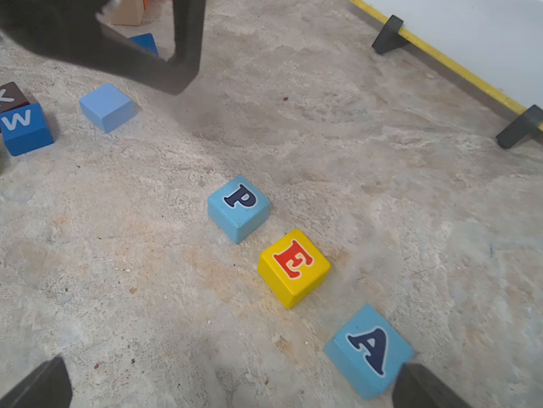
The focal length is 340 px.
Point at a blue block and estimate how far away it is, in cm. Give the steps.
Pixel: (239, 208)
Edges: (218, 226), (257, 189)
Size in the image = √((257 − 218)² + (226 − 189)²) = 54 px
Physical size ≈ 3.3 cm
Depth = focal length × physical size ÷ size in the image = 340 × 3.3 ÷ 54 = 20.8 cm
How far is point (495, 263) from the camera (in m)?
0.22
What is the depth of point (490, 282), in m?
0.21
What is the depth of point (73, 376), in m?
0.17
